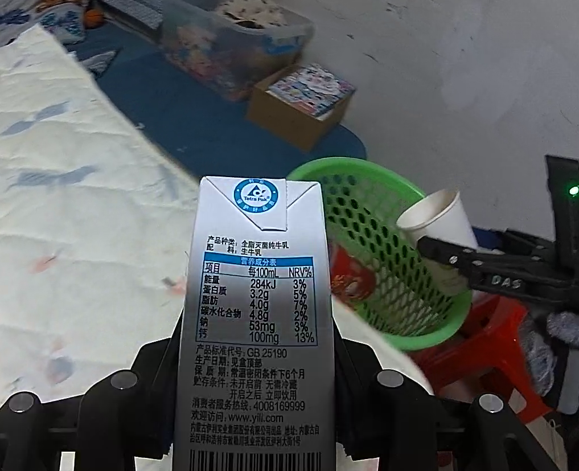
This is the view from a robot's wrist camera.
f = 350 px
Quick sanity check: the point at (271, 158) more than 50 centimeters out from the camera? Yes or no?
Yes.
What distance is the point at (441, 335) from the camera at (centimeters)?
Roughly 33.8 centimeters from the viewpoint.
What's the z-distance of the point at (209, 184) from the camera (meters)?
0.115 meters or so.
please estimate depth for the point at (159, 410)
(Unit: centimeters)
About 6.9 centimeters.
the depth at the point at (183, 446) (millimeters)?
It's 72 millimeters away.
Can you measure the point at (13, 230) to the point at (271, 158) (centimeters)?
Straight line: 68.9 centimeters.
